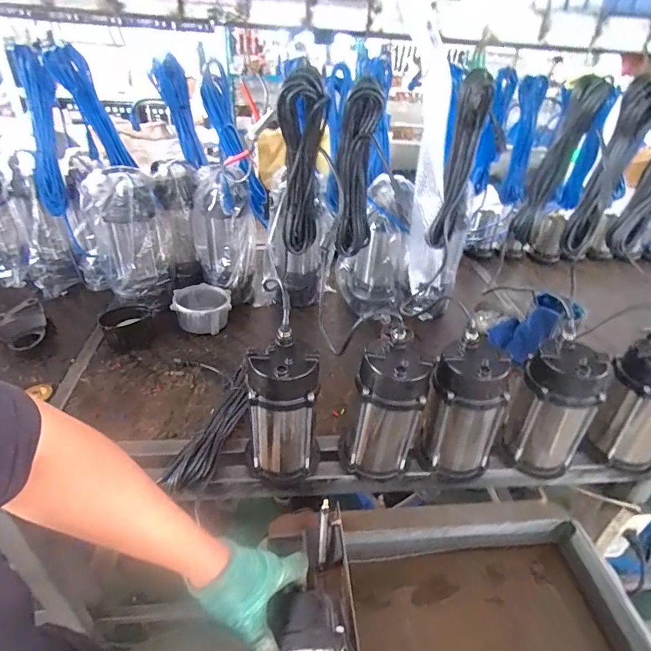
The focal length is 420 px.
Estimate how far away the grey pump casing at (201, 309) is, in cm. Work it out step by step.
Edge pixels: (170, 306), (232, 306)
True span ≈ 17.3 cm
Apparent span = 232 - 170 = 62 px
Depth = focal length · true span / apparent span = 420 · 17.3 / 62 = 117.2 cm
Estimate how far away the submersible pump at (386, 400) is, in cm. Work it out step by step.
Edge pixels: (402, 323), (364, 478)
True span ≈ 29.2 cm
Apparent span = √((402 - 364)² + (478 - 323)²) = 160 px
Depth = focal length · true span / apparent span = 420 · 29.2 / 160 = 76.7 cm
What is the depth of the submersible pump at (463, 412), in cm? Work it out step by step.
Edge pixels: (486, 338), (441, 478)
True span ≈ 27.1 cm
Apparent span = √((486 - 441)² + (478 - 338)²) = 147 px
Depth = focal length · true span / apparent span = 420 · 27.1 / 147 = 77.4 cm
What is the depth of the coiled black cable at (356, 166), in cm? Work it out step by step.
Edge pixels: (366, 75), (345, 257)
True span ≈ 37.7 cm
Apparent span = √((366 - 345)² + (257 - 75)²) = 183 px
Depth = focal length · true span / apparent span = 420 · 37.7 / 183 = 86.5 cm
